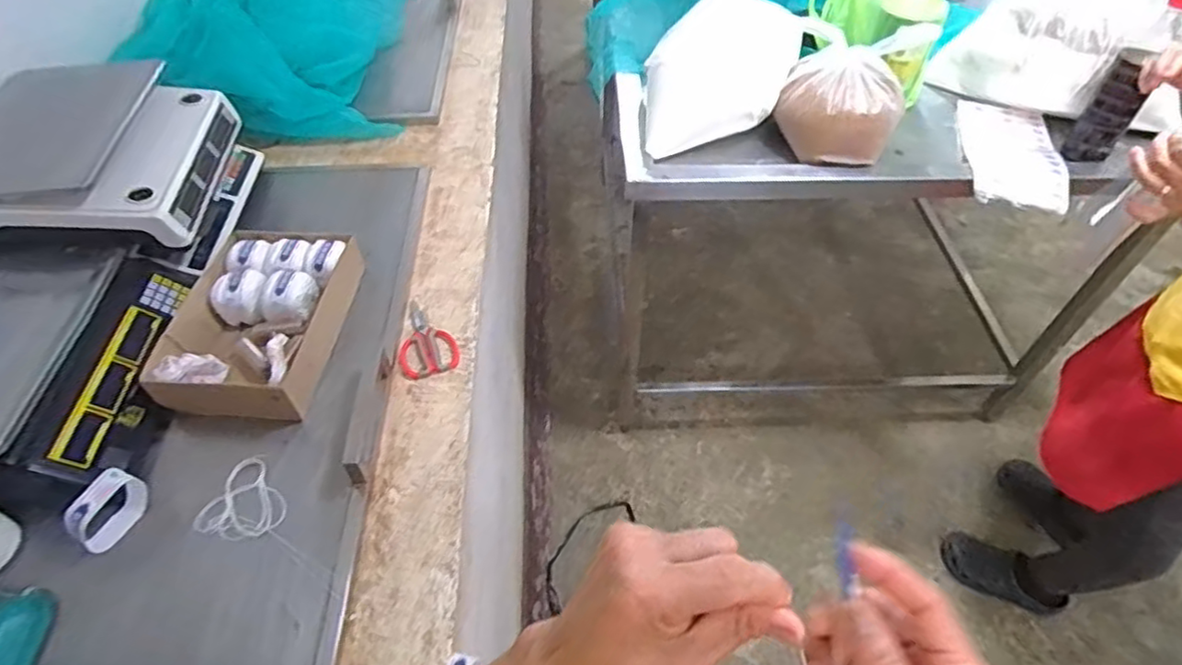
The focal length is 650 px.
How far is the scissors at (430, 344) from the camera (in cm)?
92.2
